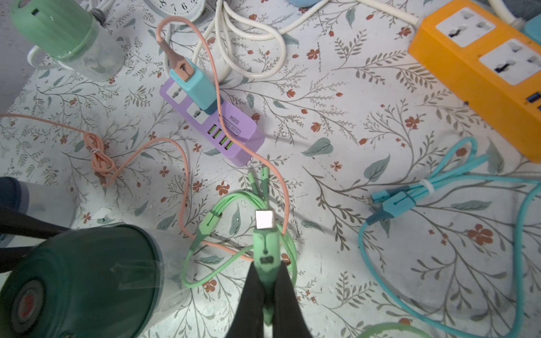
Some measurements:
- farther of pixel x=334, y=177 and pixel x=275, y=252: pixel x=334, y=177
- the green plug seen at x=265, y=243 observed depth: 3.0 in
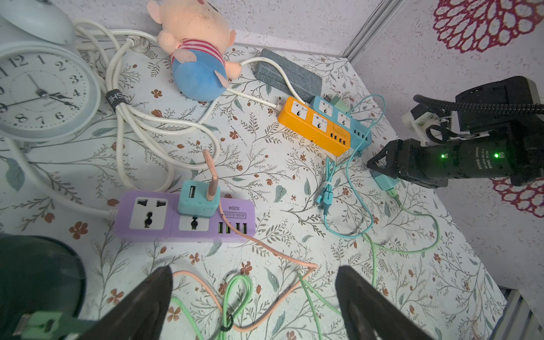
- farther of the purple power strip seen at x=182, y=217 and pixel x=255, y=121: pixel x=255, y=121
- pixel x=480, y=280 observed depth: 16.1 in
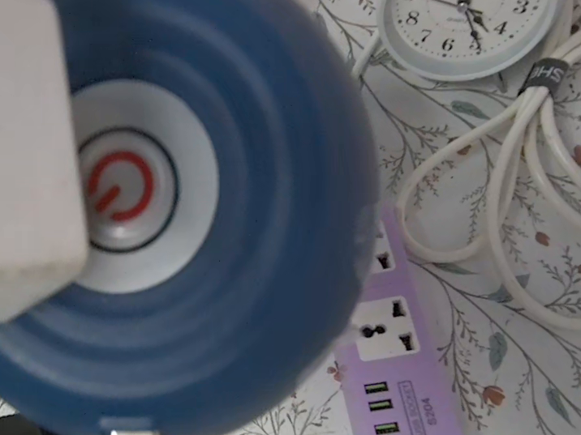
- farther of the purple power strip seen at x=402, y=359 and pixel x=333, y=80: the purple power strip seen at x=402, y=359
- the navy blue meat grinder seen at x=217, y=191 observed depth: 3.1 in
